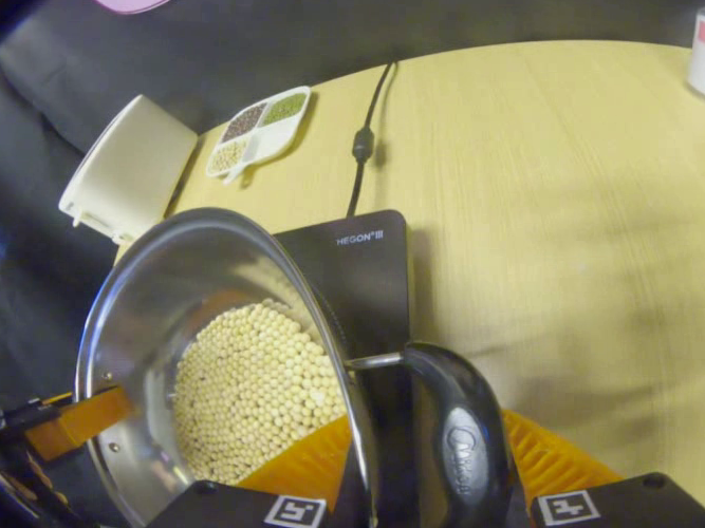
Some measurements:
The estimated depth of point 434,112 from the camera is 33 centimeters.
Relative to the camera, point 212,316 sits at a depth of 23 centimeters.
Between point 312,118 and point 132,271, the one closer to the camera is point 132,271.
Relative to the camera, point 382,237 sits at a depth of 22 centimeters.
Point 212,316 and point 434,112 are 31 centimeters apart.
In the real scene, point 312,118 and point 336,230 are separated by 26 centimeters, point to point.
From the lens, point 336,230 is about 24 centimeters away.
